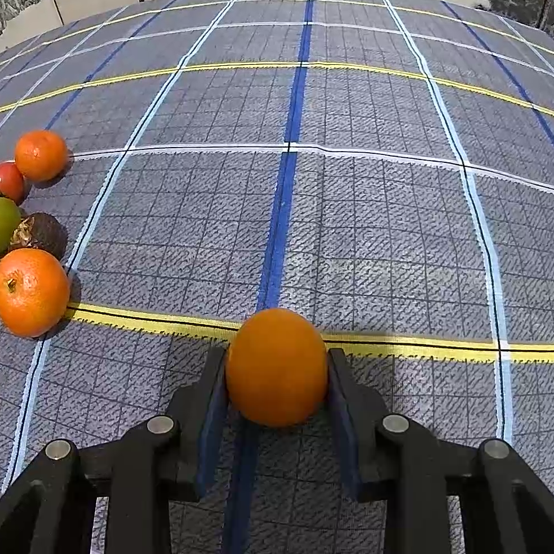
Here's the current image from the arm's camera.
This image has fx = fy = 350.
- When the orange fruit at (275,367) is the comparison point, does the red tomato at (3,178) sit farther from the camera or closer to it? Answer in JSON.
- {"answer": "farther"}
- Going by the image alone, is the orange fruit at (275,367) on the right or the left of the red tomato at (3,178)? Answer in JSON.
- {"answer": "right"}
- For the red tomato at (3,178) to reach the orange fruit at (275,367), which vertical direction in the image does it need to move? Answer in JSON.
- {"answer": "down"}
- Is the orange fruit at (275,367) narrower than a width of 2 cm? Answer in JSON.
- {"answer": false}
